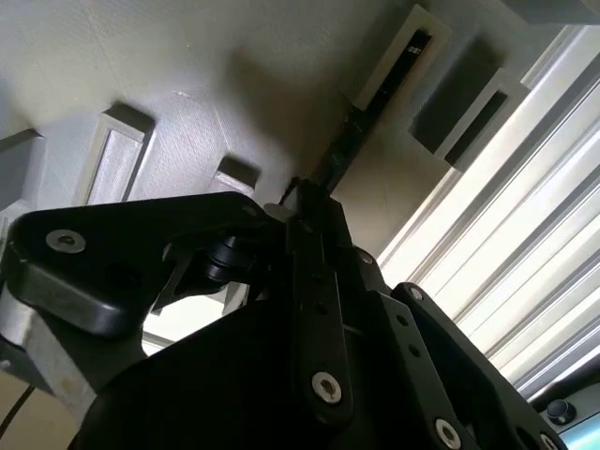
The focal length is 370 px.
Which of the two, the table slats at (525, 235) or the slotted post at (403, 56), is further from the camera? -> The table slats
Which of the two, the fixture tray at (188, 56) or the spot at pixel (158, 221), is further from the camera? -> The fixture tray at (188, 56)
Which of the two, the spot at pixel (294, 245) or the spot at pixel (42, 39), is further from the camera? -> The spot at pixel (42, 39)
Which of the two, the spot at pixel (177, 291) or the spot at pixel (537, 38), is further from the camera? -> The spot at pixel (537, 38)
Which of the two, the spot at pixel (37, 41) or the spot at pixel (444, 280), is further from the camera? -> The spot at pixel (444, 280)
